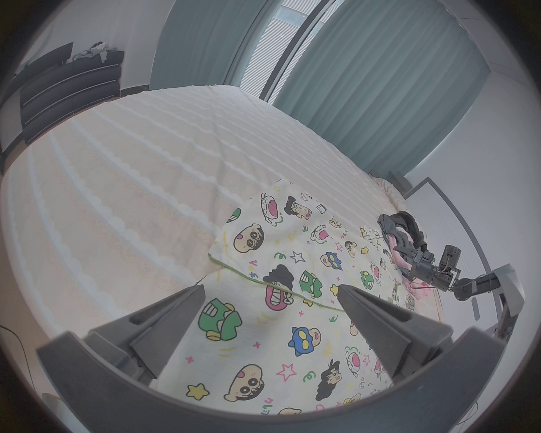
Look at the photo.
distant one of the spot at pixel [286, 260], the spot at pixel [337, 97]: the spot at pixel [337, 97]
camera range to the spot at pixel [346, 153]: 1.386 metres
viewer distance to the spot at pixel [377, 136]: 1.175 metres
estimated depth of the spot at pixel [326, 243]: 0.297 metres
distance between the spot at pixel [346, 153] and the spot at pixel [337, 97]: 0.578 metres
